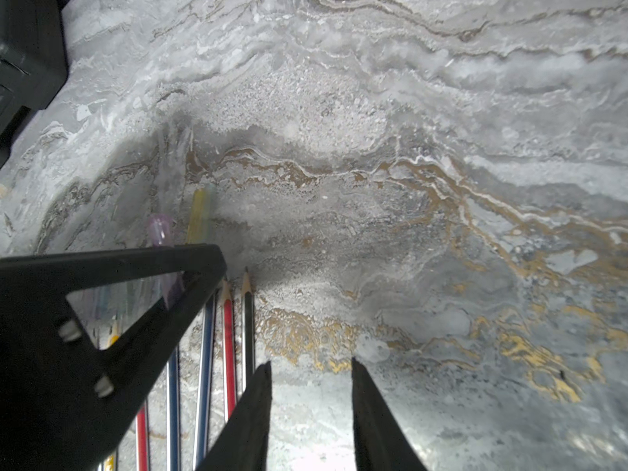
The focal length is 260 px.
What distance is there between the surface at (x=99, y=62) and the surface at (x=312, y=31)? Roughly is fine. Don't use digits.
thirty-one centimetres
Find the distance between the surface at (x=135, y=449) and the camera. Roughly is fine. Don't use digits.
twenty centimetres
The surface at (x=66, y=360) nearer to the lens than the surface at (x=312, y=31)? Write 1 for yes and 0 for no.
1
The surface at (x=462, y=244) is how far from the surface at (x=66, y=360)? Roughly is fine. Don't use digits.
sixteen centimetres
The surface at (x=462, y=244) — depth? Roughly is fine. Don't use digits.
thirteen centimetres
